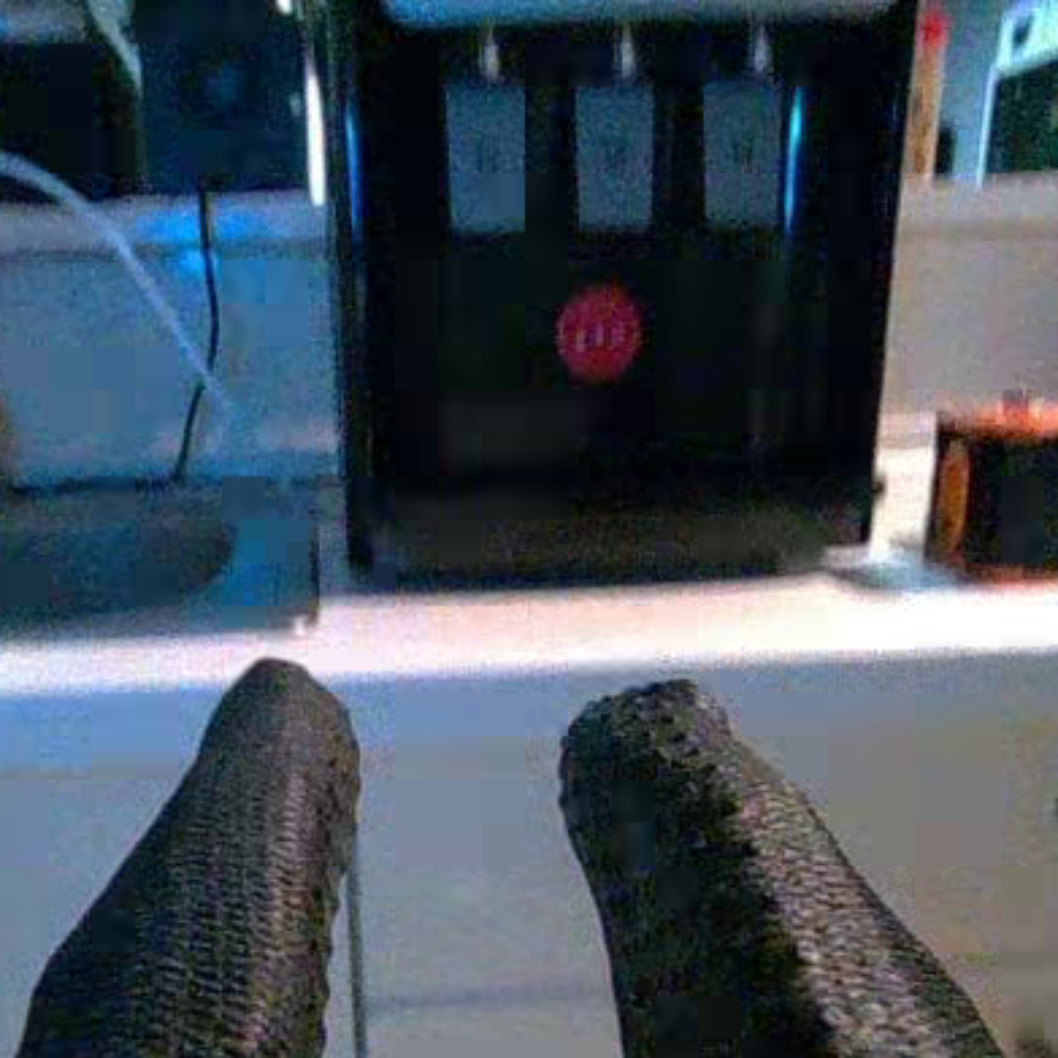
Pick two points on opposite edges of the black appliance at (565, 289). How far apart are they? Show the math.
Real size ~ 30.6 cm
Opposite edges: (336, 289), (886, 289)
Size in pixels = 886 - 336 = 550 px
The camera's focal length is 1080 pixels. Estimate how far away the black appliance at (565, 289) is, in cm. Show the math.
Distance from the camera = focal length * real size / size in pixels = 1080 * 30.6 / 550 = 60.1 cm
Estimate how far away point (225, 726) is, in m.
0.088
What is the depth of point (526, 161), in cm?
56.6
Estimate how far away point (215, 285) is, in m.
0.912
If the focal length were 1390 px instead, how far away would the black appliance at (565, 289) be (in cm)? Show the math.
Distance from the camera = focal length * real size / size in pixels = 1390 * 30.6 / 550 = 77.3 cm
